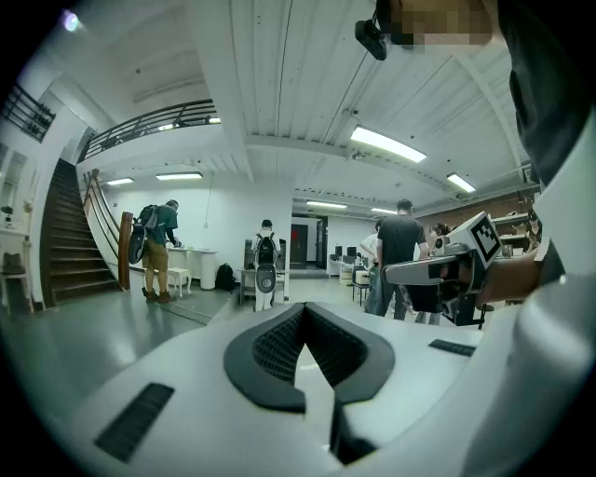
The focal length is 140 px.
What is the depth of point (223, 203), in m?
2.856
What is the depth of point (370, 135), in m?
1.280
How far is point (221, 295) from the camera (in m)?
2.146
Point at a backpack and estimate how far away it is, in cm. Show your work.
Location: (265, 252)
Edge pixels: (266, 237), (266, 264)
Size in the image = 264 − 237 = 27 px
Physical size ≈ 41.6 cm
Depth = focal length × physical size ÷ size in the image = 140 × 41.6 ÷ 27 = 215.7 cm
